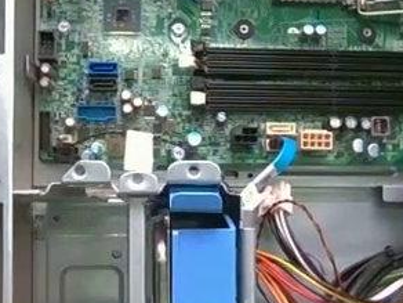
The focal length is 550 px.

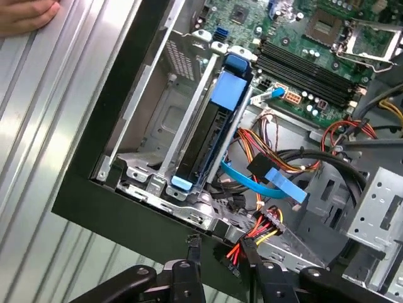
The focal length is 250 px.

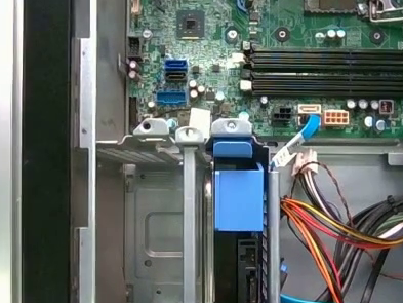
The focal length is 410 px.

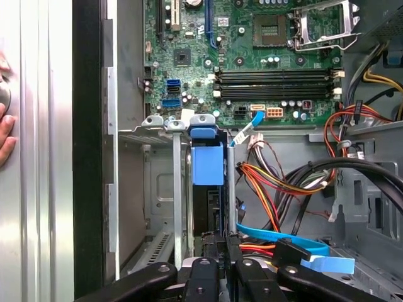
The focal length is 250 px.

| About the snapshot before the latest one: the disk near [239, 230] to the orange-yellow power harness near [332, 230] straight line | 10.2 cm |
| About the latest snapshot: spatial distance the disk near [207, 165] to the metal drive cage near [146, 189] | 17.9 cm |
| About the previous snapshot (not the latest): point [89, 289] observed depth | 16.4 cm |
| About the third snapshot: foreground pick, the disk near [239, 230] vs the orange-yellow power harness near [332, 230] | The disk |
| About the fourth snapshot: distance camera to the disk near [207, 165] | 17.1 cm |
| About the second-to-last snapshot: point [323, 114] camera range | 31.3 cm |
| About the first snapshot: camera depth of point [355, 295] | 28.1 cm |
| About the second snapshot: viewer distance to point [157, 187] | 20.4 cm |
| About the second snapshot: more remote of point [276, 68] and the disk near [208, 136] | Point [276, 68] |
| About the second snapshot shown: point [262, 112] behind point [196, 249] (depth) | 20.9 cm |
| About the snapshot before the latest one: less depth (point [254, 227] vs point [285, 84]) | Point [254, 227] |
